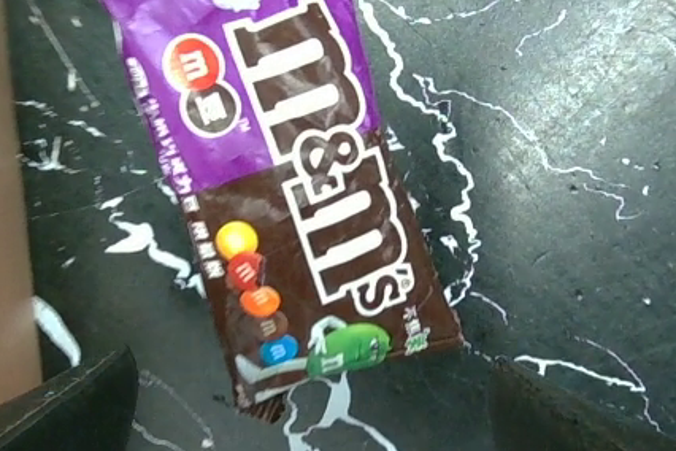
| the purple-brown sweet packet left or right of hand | Left |
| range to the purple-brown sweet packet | 12.5cm |
